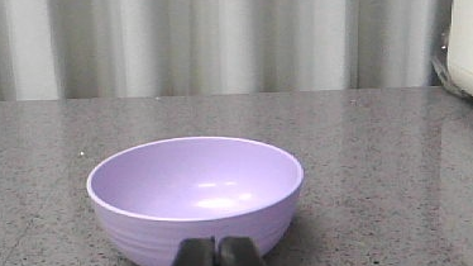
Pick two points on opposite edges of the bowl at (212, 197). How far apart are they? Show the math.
True size ≈ 12.2 cm
Edge pixels: (98, 219), (301, 180)
Size in pixels = √((301 - 98)² + (219 - 180)²) = 207 px
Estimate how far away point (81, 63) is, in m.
0.806
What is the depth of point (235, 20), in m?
0.765
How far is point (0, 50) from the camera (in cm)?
81.3
